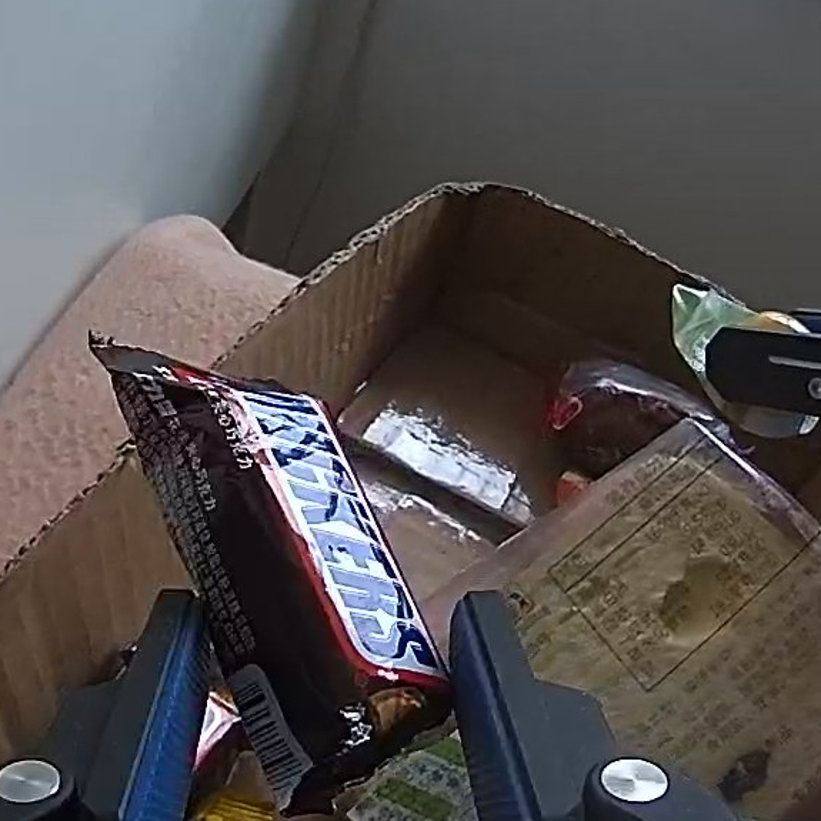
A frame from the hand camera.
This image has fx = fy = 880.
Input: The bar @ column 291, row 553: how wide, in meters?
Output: Close to 0.026 meters.
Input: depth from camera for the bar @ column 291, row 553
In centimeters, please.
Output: 11.2 centimeters from the camera.
